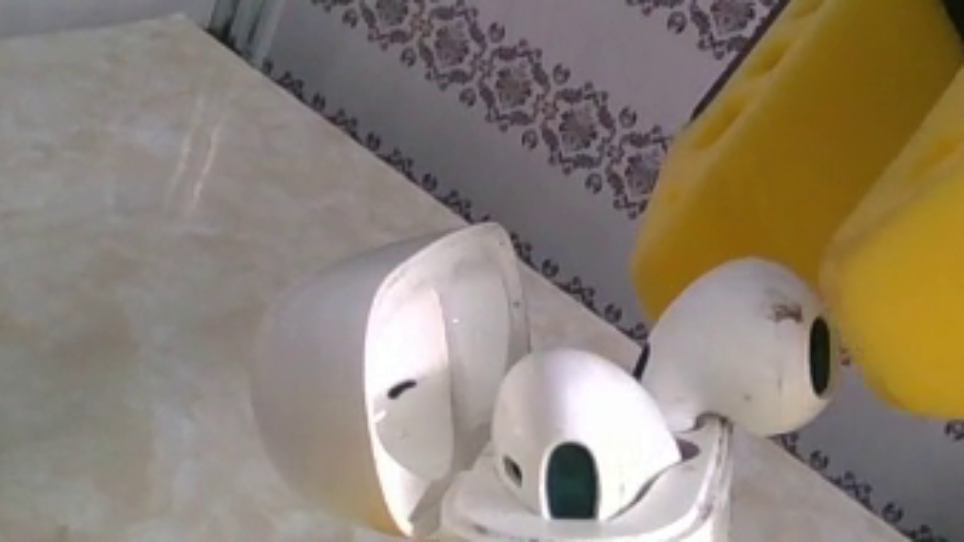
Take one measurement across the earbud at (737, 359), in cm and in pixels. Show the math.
Actual span: about 1.5 cm
Edges: (737, 261), (737, 429)
Span in pixels = 429 - 261 = 168 px
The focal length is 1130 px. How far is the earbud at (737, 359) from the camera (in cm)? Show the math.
Distance = focal length * actual span / span in pixels = 1130 * 1.5 / 168 = 10.1 cm
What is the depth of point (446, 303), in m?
0.094
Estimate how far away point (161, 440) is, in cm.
49.8
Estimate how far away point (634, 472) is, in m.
0.081
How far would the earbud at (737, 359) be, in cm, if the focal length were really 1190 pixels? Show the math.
Distance = focal length * actual span / span in pixels = 1190 * 1.5 / 168 = 10.6 cm
